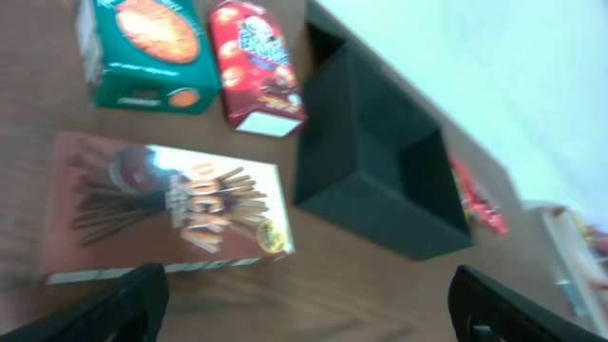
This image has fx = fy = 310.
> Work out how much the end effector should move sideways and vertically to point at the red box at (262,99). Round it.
left: 4 centimetres; up: 1 centimetre
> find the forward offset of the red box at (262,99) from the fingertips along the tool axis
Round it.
roughly 20 centimetres
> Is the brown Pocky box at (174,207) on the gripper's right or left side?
left
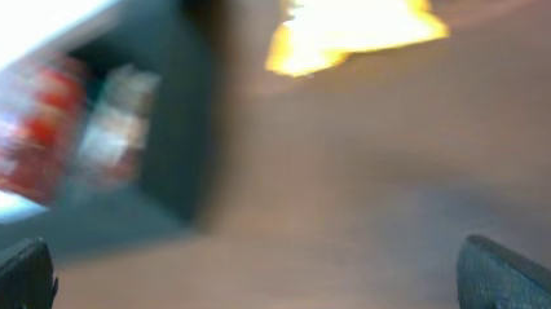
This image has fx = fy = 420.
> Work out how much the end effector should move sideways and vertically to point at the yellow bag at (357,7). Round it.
right: 8 centimetres; up: 2 centimetres
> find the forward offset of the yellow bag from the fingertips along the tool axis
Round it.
roughly 24 centimetres
